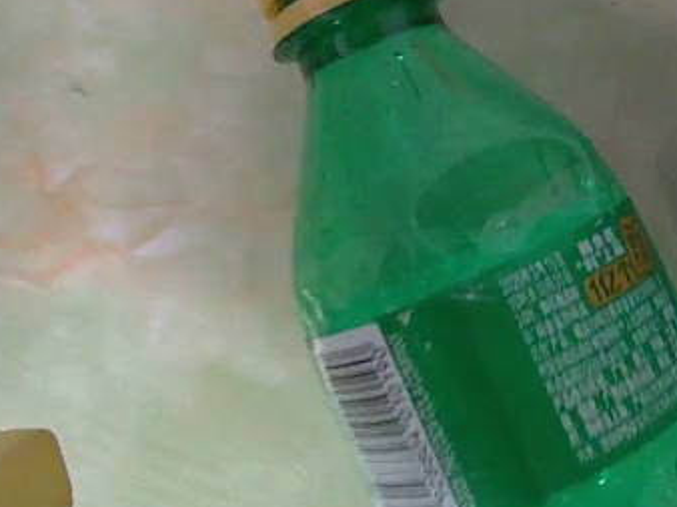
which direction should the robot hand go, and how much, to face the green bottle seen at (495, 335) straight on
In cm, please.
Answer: right by 0.6cm, up by 0.6cm
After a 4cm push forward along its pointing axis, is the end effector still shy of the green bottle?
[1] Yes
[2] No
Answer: 2
